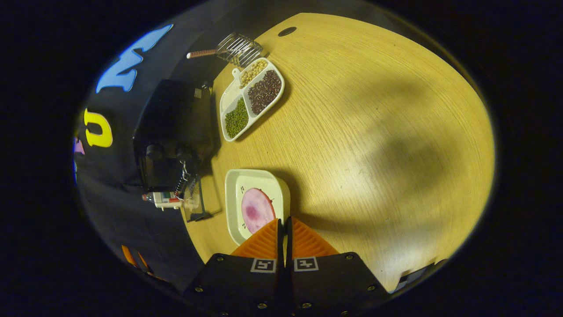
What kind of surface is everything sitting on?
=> A light wood-grain tabletop.
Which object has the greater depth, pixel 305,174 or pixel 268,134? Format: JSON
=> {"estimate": "pixel 268,134"}
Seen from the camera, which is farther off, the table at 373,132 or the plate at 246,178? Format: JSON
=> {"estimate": "plate"}
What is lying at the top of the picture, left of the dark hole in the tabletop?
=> It is a metal wire utensil with a brown handle, resembling a masher or whisk.
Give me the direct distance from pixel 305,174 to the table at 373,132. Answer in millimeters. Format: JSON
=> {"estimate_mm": 90}
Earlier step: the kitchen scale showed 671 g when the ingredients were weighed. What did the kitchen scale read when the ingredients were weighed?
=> The scale read 671 g.
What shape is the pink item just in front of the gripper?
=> It is roughly round or oval.
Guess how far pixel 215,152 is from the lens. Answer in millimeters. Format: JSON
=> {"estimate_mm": 307}
